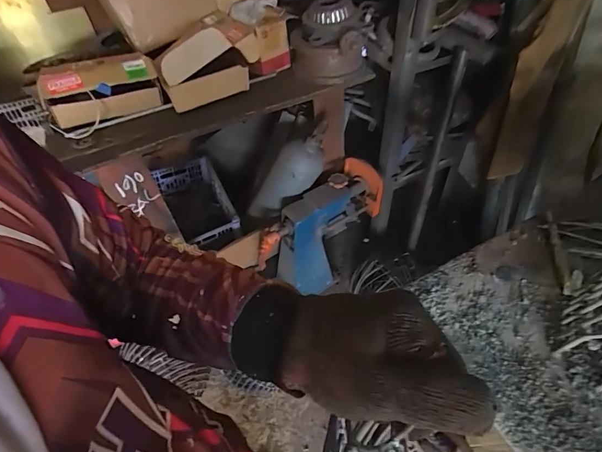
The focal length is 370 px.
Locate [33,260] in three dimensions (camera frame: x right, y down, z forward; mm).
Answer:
(-137, 18, 192)

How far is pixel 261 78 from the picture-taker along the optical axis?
1.100 m

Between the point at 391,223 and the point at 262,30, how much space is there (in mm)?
890

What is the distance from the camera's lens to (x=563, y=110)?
1.030 metres

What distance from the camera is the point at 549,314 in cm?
45.0

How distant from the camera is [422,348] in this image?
0.206m

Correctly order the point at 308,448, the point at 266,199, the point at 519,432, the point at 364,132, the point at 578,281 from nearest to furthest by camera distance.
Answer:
the point at 519,432 → the point at 578,281 → the point at 308,448 → the point at 266,199 → the point at 364,132

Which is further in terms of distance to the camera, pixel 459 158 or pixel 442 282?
pixel 459 158

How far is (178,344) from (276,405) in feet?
3.464

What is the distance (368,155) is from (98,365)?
4.999ft

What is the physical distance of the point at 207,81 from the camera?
3.190 ft

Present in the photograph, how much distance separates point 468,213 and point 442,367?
1.634 m

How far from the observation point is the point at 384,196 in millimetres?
1475

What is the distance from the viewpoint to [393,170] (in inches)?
54.71

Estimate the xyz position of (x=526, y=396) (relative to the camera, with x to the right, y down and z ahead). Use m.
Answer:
(0.238, 0.180, 0.391)

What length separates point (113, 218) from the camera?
29.5 cm

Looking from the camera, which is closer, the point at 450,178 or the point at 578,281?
the point at 578,281

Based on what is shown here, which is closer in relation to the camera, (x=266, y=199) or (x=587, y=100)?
(x=587, y=100)

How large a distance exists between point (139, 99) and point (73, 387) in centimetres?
98.2

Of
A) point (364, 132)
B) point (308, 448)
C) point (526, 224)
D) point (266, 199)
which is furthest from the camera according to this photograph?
point (364, 132)

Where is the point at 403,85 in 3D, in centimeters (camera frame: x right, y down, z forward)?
(32.9, -44.8, 117.9)

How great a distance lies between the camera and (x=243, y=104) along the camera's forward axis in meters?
1.035

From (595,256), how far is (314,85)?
2.602ft
